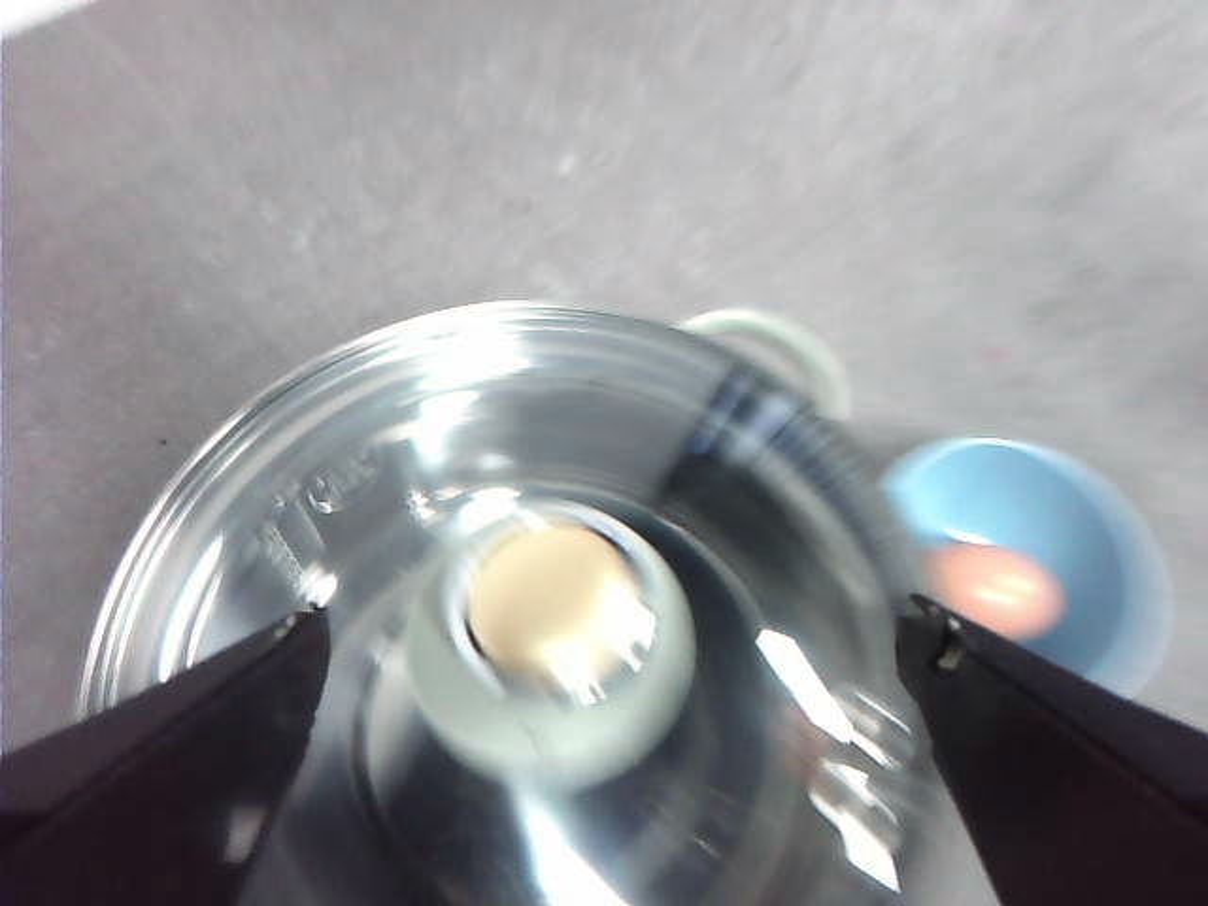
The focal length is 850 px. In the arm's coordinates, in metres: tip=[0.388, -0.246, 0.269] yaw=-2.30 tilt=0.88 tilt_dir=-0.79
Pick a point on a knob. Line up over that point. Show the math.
Knob: at (553, 650)
Going straight down, the gripper lands at: (591, 742)
Gap right in the image: about -0.009 m
Gap up in the image: about 0.015 m
Image right, in the arm's axes = (cos(yaw), sin(yaw)) = (cos(-2.30), sin(-2.30)) = (-0.666, -0.746)
Image up, in the arm's axes = (-sin(yaw), cos(yaw)) = (0.746, -0.666)
Move = gap right * image right + gap up * image up = -0.009 * (-0.666, -0.746) + 0.015 * (0.746, -0.666) = (0.017, -0.003) m
Goal = tip + move = (0.388, -0.246) + (0.017, -0.003) = (0.405, -0.249) m
Length of the move = sqrt(0.017^2 + (-0.003)^2) = 0.017 m
Lined up before the move (within 0.02 m)? 0.017 < 0.02, so yes
